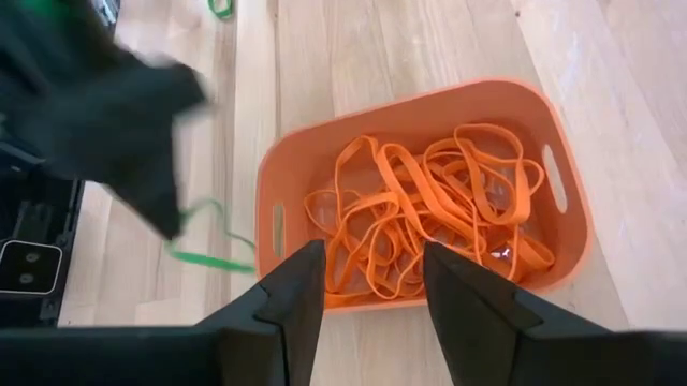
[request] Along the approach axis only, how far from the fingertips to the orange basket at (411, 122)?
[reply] 10.2 cm.
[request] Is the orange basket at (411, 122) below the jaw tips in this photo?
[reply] No.
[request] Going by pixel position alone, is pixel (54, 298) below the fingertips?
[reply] Yes.
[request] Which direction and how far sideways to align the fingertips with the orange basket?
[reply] Right 2.7 cm.
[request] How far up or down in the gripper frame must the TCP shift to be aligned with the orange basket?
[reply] Up 2.5 cm.
